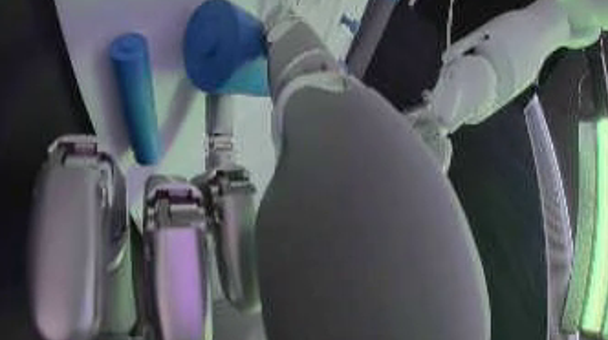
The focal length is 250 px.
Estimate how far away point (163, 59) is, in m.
0.104
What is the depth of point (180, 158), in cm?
15.7
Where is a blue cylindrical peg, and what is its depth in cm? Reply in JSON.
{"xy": [136, 95], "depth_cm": 8.1}
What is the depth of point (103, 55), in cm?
7.7
